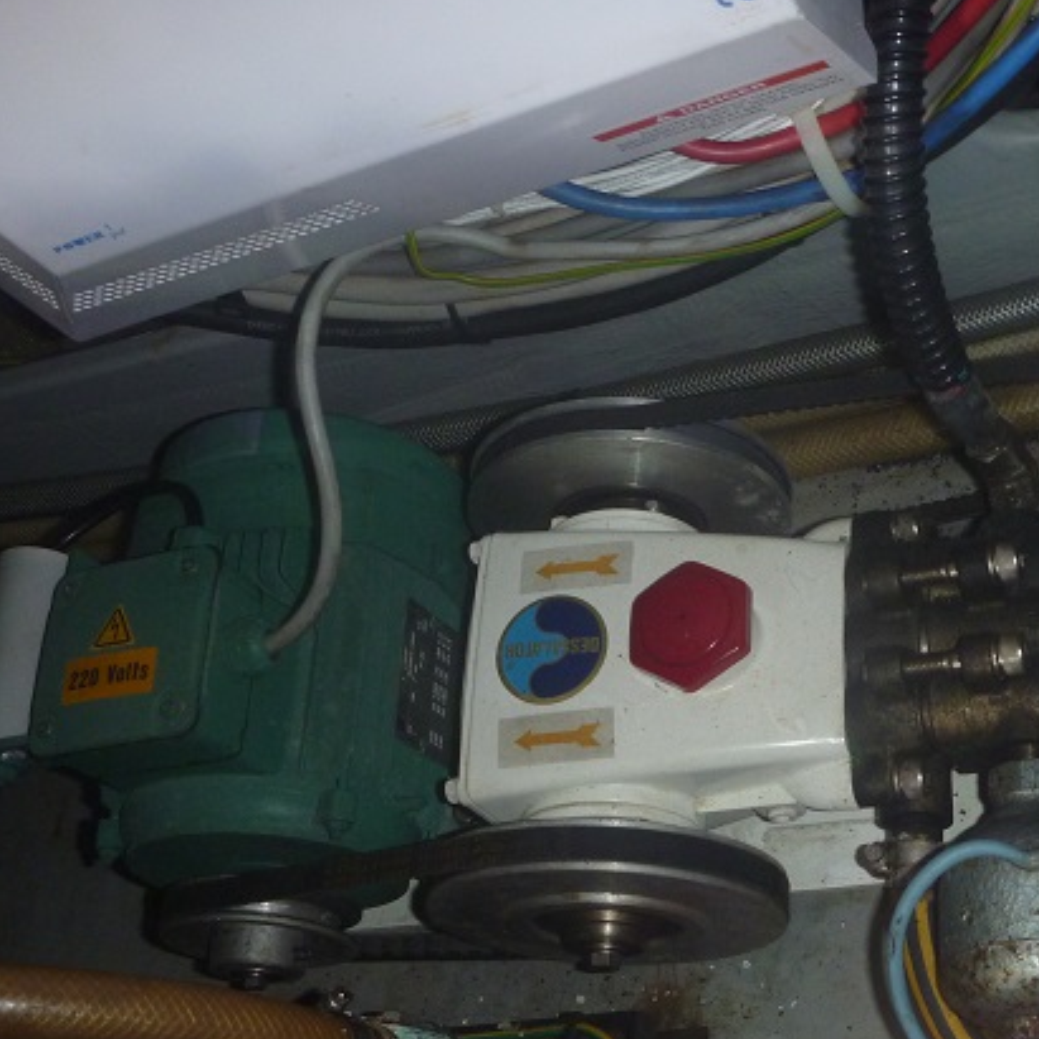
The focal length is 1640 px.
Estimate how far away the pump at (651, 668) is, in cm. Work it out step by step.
Endpoints: (464, 668), (846, 668)
Actual size ≈ 15.9 cm
Size in the image = 846 - 464 = 382 px
Depth = focal length × actual size / size in the image = 1640 × 15.9 / 382 = 68.3 cm
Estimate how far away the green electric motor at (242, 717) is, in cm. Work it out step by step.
Endpoints: (256, 408), (256, 984)
Actual size ≈ 25.3 cm
Size in the image = 984 - 408 = 576 px
Depth = focal length × actual size / size in the image = 1640 × 25.3 / 576 = 72.0 cm
